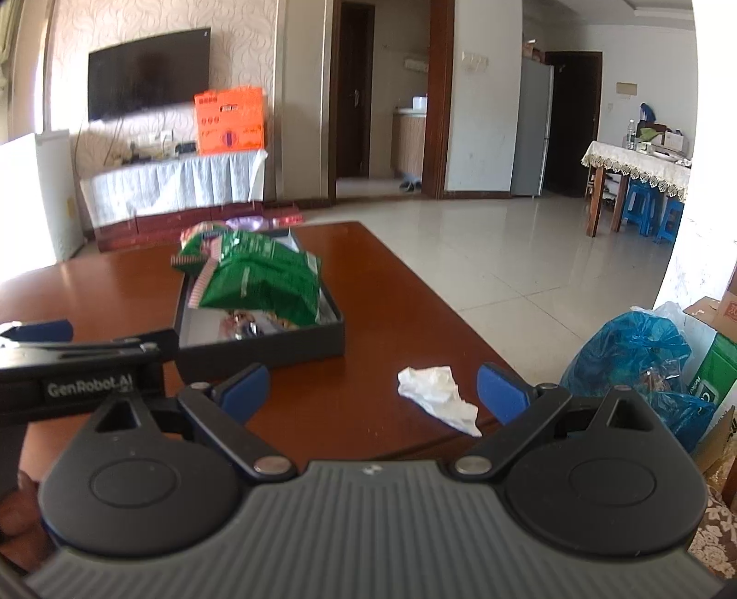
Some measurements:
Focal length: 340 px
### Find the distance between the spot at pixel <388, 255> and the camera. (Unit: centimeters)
Roughly 54.4 centimeters

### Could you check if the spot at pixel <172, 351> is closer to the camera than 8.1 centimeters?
No

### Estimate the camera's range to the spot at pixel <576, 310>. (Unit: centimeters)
Roughly 131.2 centimeters

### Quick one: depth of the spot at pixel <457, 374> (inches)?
Roughly 11.8 inches

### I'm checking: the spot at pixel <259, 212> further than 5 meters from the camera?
No

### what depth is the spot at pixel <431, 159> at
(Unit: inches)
Roughly 112.5 inches

